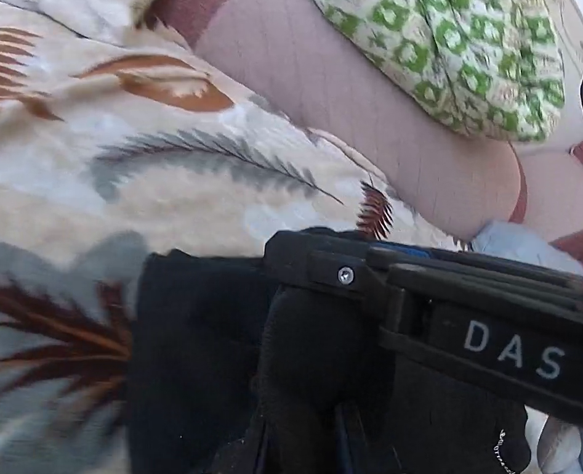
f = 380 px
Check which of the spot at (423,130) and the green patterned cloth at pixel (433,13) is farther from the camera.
spot at (423,130)

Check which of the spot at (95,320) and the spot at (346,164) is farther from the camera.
spot at (346,164)

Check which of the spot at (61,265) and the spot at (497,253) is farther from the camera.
spot at (497,253)

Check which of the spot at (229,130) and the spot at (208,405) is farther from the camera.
spot at (229,130)

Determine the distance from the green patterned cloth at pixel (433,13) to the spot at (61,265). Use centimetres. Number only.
48.1

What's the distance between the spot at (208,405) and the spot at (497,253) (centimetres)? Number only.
60.5

